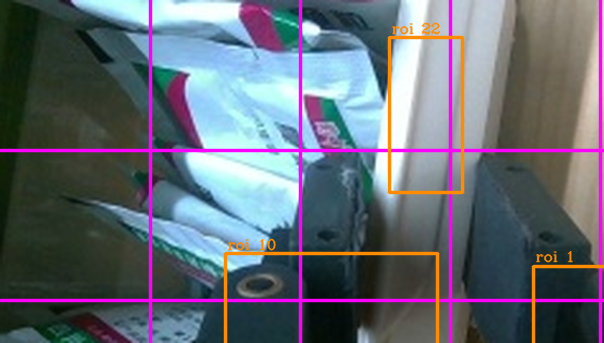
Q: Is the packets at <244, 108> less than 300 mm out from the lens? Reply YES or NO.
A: YES
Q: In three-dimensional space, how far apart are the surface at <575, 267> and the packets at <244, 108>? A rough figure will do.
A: Approximately 68 mm
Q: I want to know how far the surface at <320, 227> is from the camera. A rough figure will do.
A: Approximately 79 mm
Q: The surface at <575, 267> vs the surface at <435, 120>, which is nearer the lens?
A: The surface at <575, 267>
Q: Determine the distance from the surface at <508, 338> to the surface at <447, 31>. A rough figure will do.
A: Approximately 49 mm
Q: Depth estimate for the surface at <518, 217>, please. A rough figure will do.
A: Approximately 74 mm
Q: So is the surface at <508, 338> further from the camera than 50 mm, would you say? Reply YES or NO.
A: YES
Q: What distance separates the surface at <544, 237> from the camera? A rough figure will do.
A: Approximately 70 mm
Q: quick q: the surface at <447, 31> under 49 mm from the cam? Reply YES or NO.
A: NO
